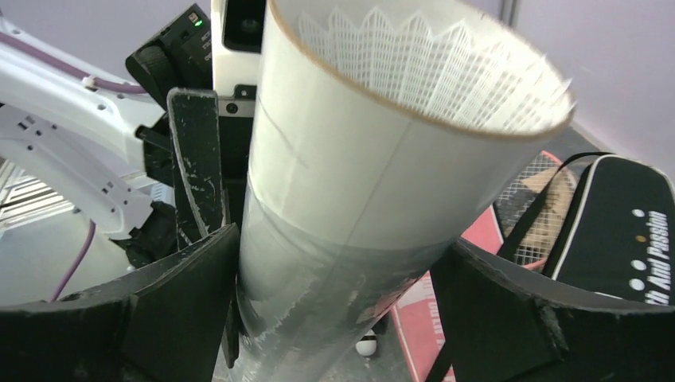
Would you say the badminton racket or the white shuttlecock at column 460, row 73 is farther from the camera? The badminton racket is deeper.
